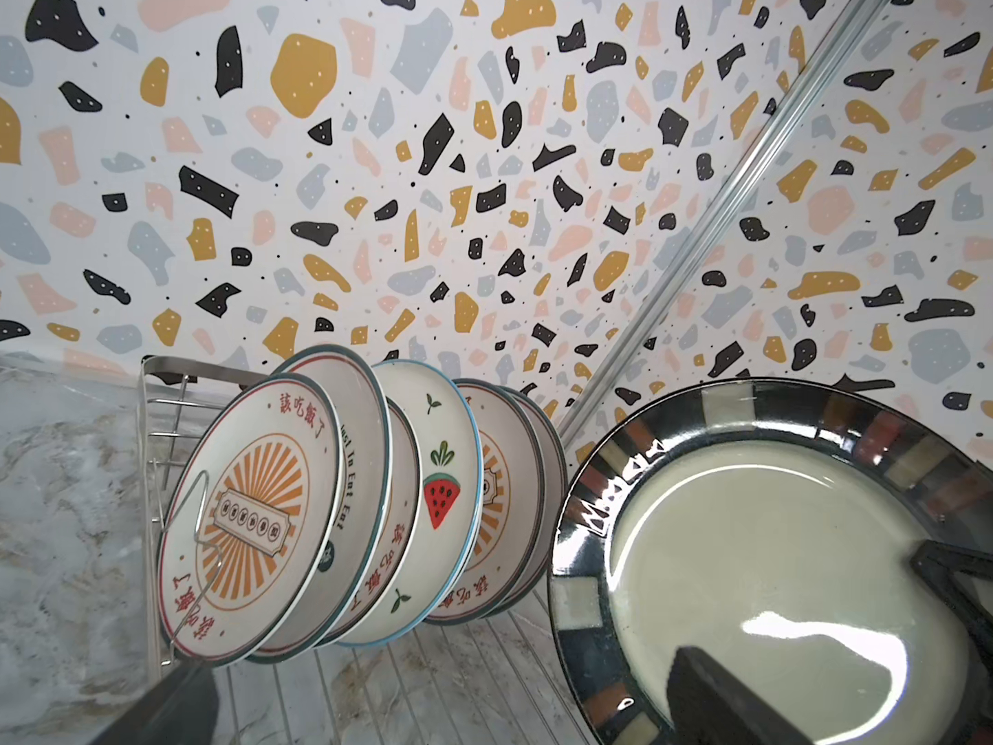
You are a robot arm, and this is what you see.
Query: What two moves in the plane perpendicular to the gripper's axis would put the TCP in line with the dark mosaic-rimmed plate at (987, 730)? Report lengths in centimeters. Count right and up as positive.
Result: [24.2, -11.6]
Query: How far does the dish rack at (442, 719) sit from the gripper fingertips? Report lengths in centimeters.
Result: 32.6
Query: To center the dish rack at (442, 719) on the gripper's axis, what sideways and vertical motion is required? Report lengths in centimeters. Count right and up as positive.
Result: [0.4, -27.8]
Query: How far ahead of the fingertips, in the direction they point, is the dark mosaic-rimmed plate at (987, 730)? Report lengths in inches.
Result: 2.4
